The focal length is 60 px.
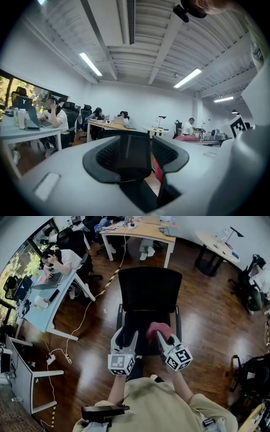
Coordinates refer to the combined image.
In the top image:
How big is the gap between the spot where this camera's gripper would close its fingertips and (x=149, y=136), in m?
0.556

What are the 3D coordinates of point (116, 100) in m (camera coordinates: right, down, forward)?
(-0.919, -0.234, 2.945)

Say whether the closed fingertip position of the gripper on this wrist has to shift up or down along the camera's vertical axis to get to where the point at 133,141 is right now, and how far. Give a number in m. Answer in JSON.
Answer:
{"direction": "down", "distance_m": 0.275}

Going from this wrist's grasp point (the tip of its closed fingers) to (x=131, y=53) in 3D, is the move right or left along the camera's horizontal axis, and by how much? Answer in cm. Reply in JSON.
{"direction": "left", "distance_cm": 16.7}

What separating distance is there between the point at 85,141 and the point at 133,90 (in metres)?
2.784

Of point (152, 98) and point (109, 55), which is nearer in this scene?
point (109, 55)

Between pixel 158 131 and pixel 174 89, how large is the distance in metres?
2.484

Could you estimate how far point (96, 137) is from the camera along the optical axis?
1.697 meters

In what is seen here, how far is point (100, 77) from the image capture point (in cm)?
299.1

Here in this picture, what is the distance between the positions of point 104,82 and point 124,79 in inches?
43.36

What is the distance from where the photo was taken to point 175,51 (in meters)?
1.274

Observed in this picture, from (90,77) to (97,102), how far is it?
1266 millimetres

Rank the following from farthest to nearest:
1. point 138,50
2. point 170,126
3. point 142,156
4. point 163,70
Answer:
point 170,126, point 163,70, point 138,50, point 142,156

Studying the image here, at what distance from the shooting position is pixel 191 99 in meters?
3.007

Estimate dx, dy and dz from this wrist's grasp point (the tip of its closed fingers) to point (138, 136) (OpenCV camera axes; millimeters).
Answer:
(21, 244, 471)

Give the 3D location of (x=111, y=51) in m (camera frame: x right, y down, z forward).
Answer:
(-0.779, -1.780, 1.614)

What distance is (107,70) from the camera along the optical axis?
9.114 feet

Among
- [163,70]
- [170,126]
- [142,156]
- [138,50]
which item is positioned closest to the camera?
[142,156]

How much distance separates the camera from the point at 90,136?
160.7cm

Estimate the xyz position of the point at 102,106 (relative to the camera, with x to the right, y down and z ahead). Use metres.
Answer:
(-1.652, 0.050, 2.906)

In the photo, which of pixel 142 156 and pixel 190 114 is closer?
pixel 142 156

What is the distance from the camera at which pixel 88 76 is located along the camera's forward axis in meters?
2.275

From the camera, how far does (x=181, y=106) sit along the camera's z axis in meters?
2.942

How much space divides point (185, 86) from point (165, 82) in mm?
981

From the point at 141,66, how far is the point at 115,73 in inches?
46.38

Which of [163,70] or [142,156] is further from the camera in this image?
[163,70]

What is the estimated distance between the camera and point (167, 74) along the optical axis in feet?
7.818
